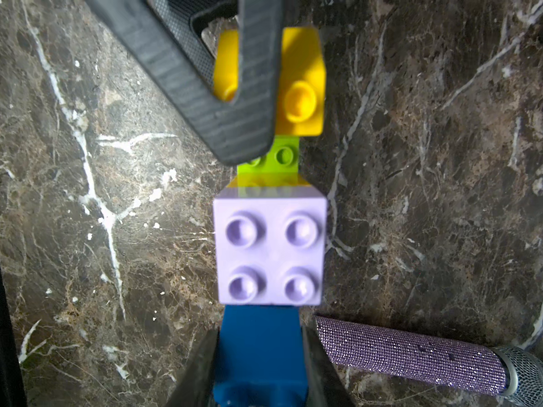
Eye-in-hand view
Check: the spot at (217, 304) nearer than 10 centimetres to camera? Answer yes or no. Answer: no
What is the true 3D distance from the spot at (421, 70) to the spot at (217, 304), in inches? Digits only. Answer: 11.2
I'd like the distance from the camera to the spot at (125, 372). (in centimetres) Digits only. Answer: 23.9
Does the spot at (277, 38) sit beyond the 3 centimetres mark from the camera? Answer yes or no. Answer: yes
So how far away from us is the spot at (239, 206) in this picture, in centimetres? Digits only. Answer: 6.3
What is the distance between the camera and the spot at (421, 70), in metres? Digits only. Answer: 0.217
